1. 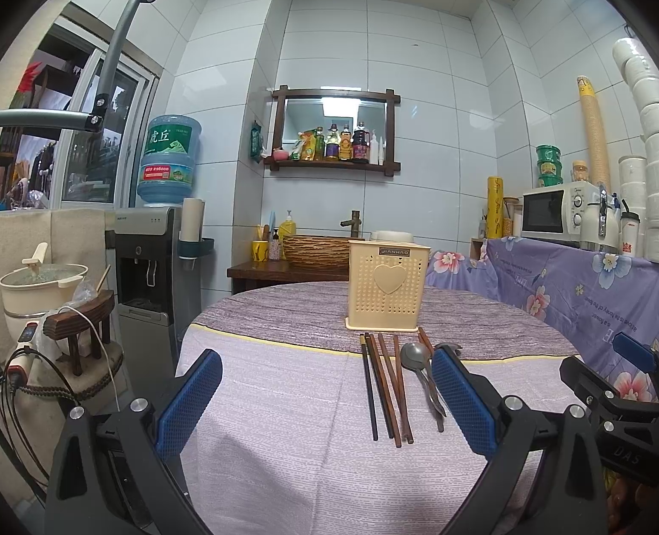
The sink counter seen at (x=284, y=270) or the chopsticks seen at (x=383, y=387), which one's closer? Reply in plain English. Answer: Between the chopsticks seen at (x=383, y=387) and the sink counter seen at (x=284, y=270), the one closer to the camera is the chopsticks.
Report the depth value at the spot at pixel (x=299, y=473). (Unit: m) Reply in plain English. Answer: In camera coordinates, the spot at pixel (x=299, y=473) has a depth of 0.147 metres.
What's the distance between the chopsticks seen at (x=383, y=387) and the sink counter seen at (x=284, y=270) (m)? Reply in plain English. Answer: Straight-line distance, the chopsticks seen at (x=383, y=387) to the sink counter seen at (x=284, y=270): 0.846 metres.
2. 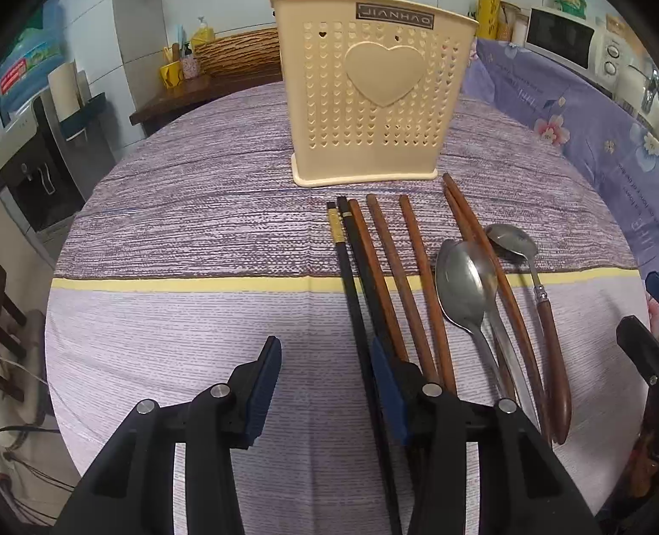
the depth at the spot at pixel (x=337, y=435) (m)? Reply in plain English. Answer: The spot at pixel (x=337, y=435) has a depth from the camera of 0.103 metres.
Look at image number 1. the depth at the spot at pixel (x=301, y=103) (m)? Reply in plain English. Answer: From the look of it, the spot at pixel (x=301, y=103) is 1.393 metres from the camera.
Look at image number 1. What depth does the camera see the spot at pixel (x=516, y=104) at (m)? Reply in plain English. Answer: The camera's distance to the spot at pixel (x=516, y=104) comes out to 1.022 metres.
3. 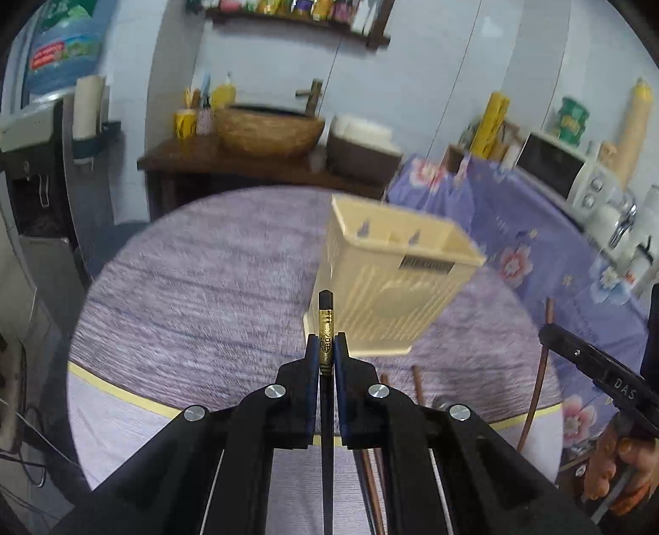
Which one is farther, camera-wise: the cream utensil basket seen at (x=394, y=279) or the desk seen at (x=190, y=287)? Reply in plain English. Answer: Between the cream utensil basket seen at (x=394, y=279) and the desk seen at (x=190, y=287), the object deeper in the scene is the desk.
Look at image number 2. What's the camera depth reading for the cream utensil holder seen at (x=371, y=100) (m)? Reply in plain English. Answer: The cream utensil holder seen at (x=371, y=100) has a depth from the camera of 0.153 metres.
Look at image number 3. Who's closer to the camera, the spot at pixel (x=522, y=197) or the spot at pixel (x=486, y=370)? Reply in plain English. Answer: Comparing how far the spot at pixel (x=522, y=197) and the spot at pixel (x=486, y=370) are from the camera, the nearer is the spot at pixel (x=486, y=370).
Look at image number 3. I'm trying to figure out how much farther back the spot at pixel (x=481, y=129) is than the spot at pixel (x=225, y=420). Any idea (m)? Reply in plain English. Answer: The extra depth of the spot at pixel (x=481, y=129) over the spot at pixel (x=225, y=420) is 0.879 metres.
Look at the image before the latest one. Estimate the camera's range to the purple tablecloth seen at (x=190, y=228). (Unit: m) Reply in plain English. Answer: The purple tablecloth seen at (x=190, y=228) sits 0.184 metres from the camera.
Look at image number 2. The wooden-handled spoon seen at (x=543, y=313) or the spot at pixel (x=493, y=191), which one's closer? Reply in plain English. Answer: From the camera's viewpoint, the closer of the spot at pixel (x=493, y=191) and the wooden-handled spoon seen at (x=543, y=313) is the wooden-handled spoon seen at (x=543, y=313).
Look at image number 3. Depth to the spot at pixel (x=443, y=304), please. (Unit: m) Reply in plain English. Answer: Along the camera's viewing axis, the spot at pixel (x=443, y=304) is 0.248 metres out.
